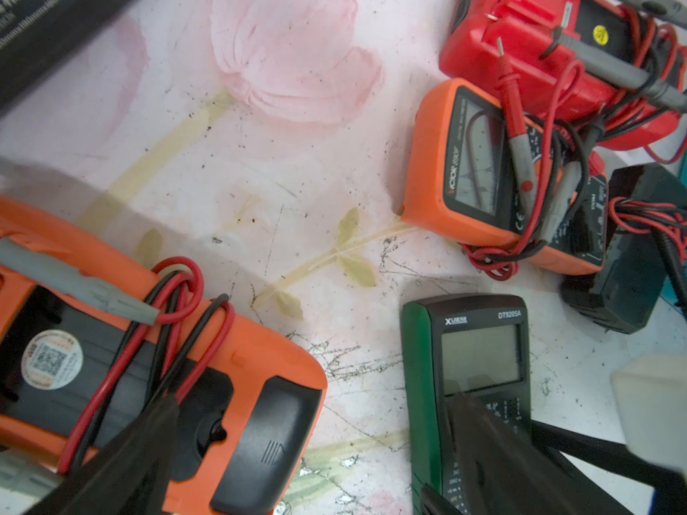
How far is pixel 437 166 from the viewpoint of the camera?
0.159m

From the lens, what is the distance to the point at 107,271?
0.107 m

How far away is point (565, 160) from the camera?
0.675ft

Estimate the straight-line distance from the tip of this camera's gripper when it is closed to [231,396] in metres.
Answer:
0.041

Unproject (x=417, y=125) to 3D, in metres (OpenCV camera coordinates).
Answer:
(0.044, -0.076, 0.180)

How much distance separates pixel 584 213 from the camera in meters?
0.207

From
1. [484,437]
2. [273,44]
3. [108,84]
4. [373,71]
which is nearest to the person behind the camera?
[484,437]

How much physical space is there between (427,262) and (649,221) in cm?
16.5

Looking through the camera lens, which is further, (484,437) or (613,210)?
(613,210)

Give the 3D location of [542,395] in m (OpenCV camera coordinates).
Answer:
(0.158, 0.103, 0.251)

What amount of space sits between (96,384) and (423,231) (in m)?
0.195

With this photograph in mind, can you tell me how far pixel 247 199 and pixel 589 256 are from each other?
9.36 inches

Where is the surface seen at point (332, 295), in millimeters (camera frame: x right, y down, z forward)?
(-8, 22, 184)

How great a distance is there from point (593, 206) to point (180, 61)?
0.291 m

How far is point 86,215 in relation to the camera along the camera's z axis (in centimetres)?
13.4

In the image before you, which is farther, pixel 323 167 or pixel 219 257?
pixel 323 167

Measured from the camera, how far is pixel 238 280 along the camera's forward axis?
162 millimetres

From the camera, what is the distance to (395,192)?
0.204 metres

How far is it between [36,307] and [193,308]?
5.6 cm

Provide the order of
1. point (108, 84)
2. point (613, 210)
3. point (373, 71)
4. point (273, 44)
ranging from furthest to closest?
point (613, 210) → point (373, 71) → point (273, 44) → point (108, 84)

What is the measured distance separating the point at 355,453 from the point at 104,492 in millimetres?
156

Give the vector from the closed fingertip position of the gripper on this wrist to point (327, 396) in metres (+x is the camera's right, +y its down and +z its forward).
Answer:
(-0.001, 0.032, 0.085)

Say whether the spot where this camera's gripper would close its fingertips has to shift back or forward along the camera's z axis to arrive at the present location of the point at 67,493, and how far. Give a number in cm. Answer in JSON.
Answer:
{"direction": "back", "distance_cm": 4.1}

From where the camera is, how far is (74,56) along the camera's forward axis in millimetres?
133

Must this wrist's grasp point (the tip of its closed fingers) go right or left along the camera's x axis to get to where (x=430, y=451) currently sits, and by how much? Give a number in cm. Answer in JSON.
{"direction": "right", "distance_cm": 6.0}

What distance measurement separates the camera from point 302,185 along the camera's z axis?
0.584 ft

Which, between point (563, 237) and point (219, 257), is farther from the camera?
point (563, 237)
